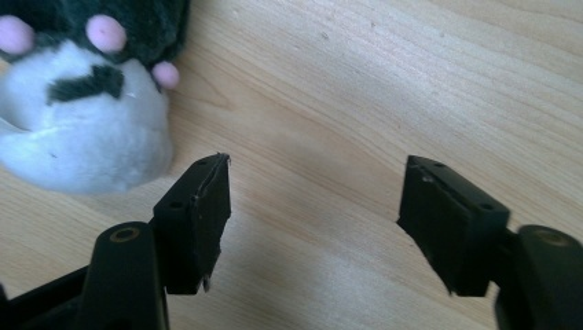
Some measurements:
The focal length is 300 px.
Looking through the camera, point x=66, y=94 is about 8.6 centimetres away.
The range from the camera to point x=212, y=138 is 13.9 centimetres.
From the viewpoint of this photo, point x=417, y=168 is 8.9 centimetres away.
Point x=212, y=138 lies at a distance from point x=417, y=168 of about 9.0 centimetres.
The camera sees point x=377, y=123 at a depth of 14.1 centimetres.
